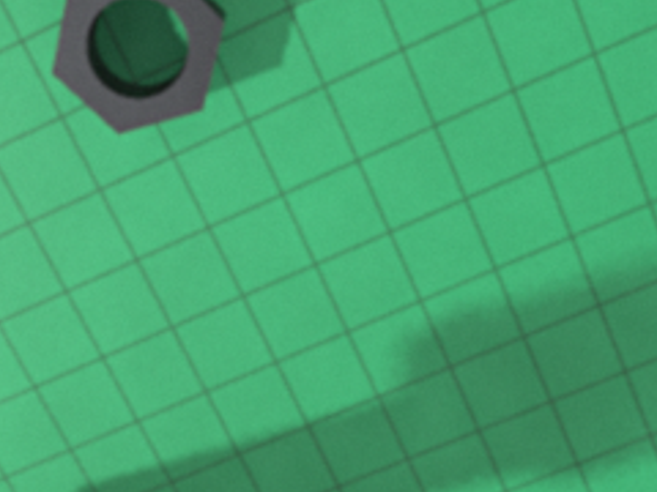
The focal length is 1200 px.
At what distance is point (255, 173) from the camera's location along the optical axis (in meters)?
0.135

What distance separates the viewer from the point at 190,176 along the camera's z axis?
0.440 feet

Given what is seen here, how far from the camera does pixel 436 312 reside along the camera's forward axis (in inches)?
5.55

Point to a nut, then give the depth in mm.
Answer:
(108,86), 123 mm

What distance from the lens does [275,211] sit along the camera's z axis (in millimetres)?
136

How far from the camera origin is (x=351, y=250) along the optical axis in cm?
13.8

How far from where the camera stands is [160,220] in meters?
0.136
